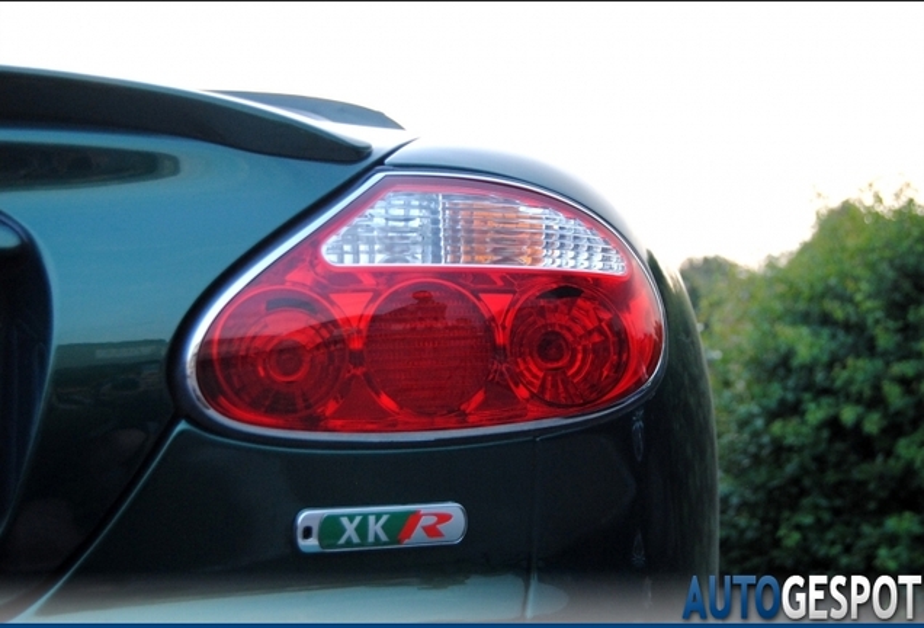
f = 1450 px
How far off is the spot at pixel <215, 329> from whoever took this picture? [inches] 39.6
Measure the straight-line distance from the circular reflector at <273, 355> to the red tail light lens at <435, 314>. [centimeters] 11.8
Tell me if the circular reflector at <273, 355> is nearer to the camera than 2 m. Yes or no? Yes.
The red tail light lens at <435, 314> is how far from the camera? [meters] 1.033
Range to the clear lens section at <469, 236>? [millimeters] 1055
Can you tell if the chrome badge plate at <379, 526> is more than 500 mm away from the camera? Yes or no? Yes.
